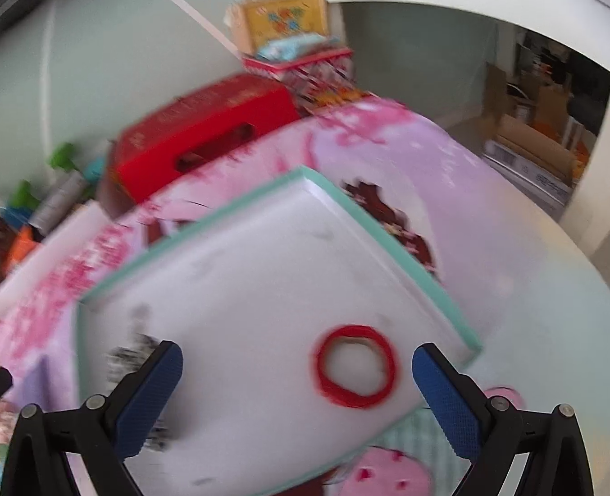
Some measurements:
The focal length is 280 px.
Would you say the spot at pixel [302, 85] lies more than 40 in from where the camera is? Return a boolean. False
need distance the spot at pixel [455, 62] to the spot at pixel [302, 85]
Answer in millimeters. About 936 mm.
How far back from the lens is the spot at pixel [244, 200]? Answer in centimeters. About 27.0 cm.
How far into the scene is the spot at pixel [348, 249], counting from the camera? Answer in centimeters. About 23.8 cm.
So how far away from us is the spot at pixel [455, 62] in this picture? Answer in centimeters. About 90.4 cm.
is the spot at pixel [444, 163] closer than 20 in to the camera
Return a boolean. True
